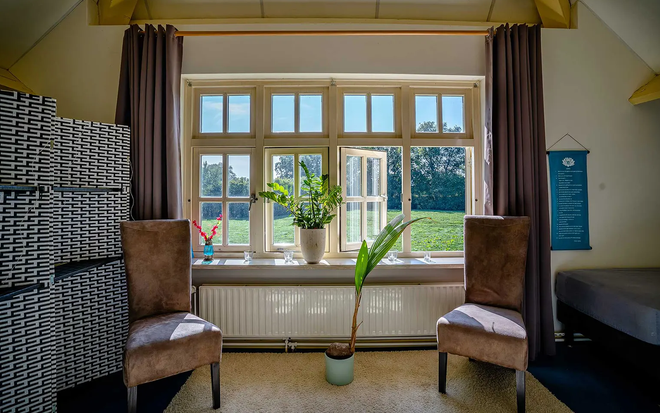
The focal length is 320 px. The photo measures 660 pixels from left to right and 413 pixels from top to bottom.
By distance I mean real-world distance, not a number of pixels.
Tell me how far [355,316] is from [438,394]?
66 cm

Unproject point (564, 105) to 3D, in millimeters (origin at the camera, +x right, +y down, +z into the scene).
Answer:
(1901, -816, 2556)

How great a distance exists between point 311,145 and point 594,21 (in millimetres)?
2514

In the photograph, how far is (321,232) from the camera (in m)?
2.42

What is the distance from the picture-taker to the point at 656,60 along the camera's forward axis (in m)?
2.49

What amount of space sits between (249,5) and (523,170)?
254 centimetres

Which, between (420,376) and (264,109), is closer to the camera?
(420,376)

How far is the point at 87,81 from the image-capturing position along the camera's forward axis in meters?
2.51

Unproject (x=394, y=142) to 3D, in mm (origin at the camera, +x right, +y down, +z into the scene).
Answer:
(559, -553, 2758)

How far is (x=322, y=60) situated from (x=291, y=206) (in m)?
1.21

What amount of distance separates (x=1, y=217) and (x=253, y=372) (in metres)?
1.65

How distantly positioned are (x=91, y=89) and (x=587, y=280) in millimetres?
4019

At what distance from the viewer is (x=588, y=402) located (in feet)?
6.06

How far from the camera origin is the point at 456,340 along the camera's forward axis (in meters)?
1.87

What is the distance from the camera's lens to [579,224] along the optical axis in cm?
256

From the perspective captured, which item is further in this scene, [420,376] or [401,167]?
[401,167]

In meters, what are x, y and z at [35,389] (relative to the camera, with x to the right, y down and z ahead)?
(-1.49, 0.92, 1.63)

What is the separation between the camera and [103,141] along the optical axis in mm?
2215

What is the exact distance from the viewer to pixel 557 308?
2592mm

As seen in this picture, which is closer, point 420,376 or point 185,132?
point 420,376

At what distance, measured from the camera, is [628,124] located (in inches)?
101
